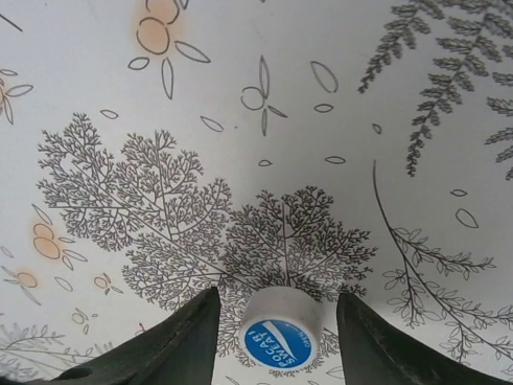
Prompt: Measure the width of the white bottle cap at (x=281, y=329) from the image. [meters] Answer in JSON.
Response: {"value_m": 0.028}

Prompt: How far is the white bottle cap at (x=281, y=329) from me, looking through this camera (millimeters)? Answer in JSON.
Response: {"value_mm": 142}

